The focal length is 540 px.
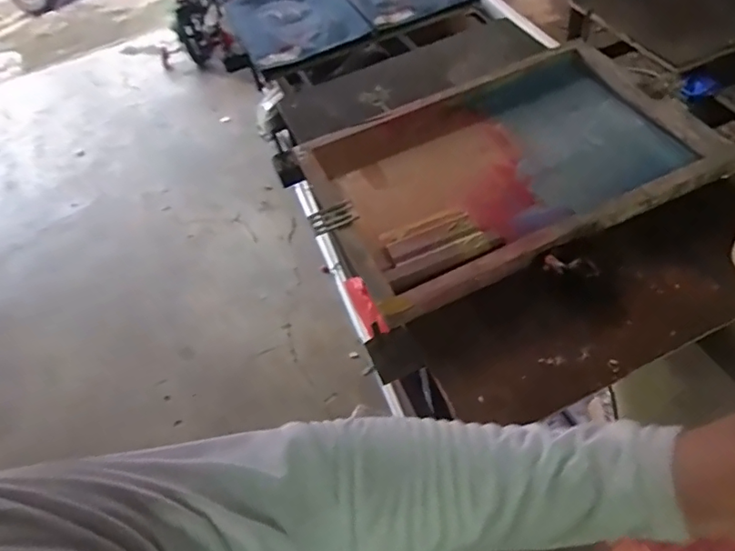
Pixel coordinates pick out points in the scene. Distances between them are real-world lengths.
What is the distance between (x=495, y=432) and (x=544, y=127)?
834 mm

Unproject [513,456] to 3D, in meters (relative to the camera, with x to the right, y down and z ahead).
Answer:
(0.091, 0.113, 0.332)

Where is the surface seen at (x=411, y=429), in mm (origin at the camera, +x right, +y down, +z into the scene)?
(31, 109, 381)

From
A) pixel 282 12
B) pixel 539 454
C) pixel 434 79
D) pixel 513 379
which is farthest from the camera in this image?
pixel 282 12

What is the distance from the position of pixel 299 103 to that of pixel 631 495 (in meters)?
1.12

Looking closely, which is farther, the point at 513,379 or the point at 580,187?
the point at 580,187

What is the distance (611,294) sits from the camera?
771 millimetres

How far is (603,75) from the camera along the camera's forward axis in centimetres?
111.2

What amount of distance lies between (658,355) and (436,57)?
871 mm

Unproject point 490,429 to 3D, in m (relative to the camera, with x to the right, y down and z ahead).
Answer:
(0.083, 0.104, 0.361)

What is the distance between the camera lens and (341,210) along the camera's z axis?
939mm

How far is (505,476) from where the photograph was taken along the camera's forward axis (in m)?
0.33

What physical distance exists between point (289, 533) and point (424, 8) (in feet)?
4.46

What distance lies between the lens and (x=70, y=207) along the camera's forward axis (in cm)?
263.2

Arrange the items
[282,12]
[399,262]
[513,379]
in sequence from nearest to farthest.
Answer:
1. [513,379]
2. [399,262]
3. [282,12]

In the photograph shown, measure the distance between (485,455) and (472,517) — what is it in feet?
0.14

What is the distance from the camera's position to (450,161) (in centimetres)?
102.2

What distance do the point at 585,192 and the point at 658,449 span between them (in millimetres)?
685

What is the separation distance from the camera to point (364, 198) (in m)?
1.01

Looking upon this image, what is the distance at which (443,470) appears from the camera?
34.3 centimetres

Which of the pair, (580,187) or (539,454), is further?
(580,187)

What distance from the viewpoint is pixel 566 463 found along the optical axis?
0.31 m

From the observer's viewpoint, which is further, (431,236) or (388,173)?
(388,173)
